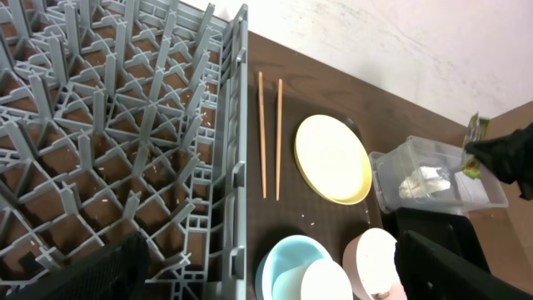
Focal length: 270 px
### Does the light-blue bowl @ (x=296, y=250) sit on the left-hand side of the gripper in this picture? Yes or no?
No

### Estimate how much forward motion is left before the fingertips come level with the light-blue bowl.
Approx. 20.7 centimeters

